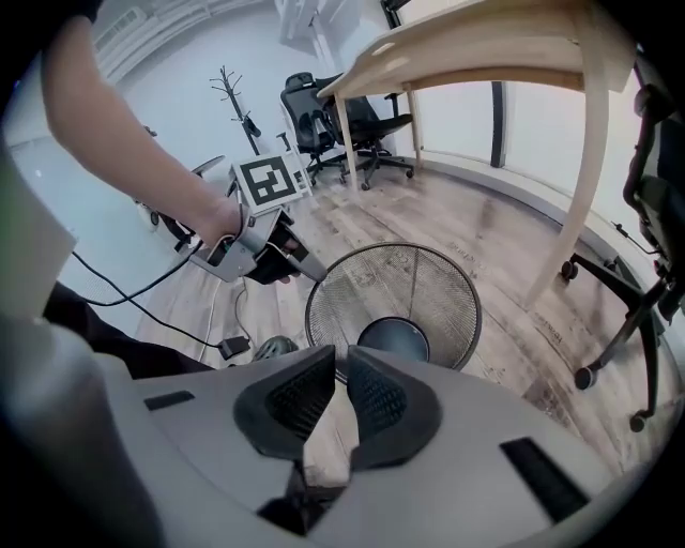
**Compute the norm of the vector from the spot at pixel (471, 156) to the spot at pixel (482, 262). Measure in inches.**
Somewhere around 48.4 inches.

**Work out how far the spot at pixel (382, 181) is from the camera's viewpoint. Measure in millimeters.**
Roughly 1207 millimeters.

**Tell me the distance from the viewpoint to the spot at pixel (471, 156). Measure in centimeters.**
The depth is 100.5 centimeters.

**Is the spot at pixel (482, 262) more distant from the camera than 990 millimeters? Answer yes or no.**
no

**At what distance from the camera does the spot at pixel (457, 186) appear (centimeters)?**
Approximately 88.0 centimeters.

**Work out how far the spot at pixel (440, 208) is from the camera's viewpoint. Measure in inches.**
Close to 29.9 inches.

